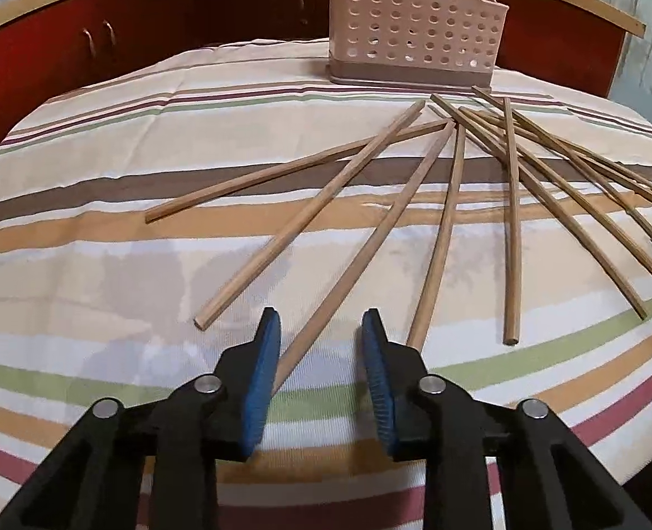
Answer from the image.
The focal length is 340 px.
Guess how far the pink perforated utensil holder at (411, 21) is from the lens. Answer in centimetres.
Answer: It's roughly 25.4 centimetres from the lens.
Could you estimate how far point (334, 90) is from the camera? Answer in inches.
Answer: It's about 11.5 inches away.
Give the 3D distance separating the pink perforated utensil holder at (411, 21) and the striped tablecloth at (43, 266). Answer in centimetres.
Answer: Somewhere around 34.8 centimetres.
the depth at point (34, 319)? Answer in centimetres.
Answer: About 12.3 centimetres from the camera.
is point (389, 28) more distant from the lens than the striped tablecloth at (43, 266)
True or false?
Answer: true
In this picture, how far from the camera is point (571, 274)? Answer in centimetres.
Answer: About 15.3 centimetres.
